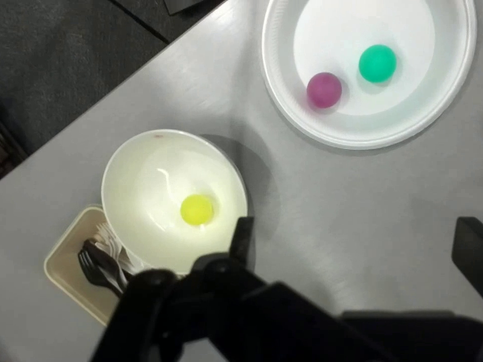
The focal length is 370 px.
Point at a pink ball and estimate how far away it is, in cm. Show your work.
Position in the image: (324, 90)
Opposite edges: (324, 72), (324, 108)
Span in the image = 108 − 72 = 36 px
Physical span ≈ 3.9 cm
Depth = focal length × physical span ÷ span in the image = 370 × 3.9 ÷ 36 = 40.1 cm
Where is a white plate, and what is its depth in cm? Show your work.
Position in the image: (360, 138)
Opposite edges: (264, 75), (466, 75)
Span in the image = 466 − 264 = 202 px
Physical span ≈ 21.5 cm
Depth = focal length × physical span ÷ span in the image = 370 × 21.5 ÷ 202 = 39.4 cm
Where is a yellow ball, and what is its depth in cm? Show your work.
Position in the image: (196, 210)
Opposite edges: (181, 213), (212, 206)
Span in the image = √((212 − 181)² + (213 − 206)²) = 32 px
Physical span ≈ 4.1 cm
Depth = focal length × physical span ÷ span in the image = 370 × 4.1 ÷ 32 = 47.4 cm
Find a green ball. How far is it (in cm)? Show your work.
Position in the image: (378, 64)
Opposite edges: (360, 55), (394, 72)
Span in the image = √((394 − 360)² + (72 − 55)²) = 38 px
Physical span ≈ 4.0 cm
Depth = focal length × physical span ÷ span in the image = 370 × 4.0 ÷ 38 = 38.9 cm
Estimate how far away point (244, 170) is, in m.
0.481
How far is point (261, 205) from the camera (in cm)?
49.1
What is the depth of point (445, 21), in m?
0.385
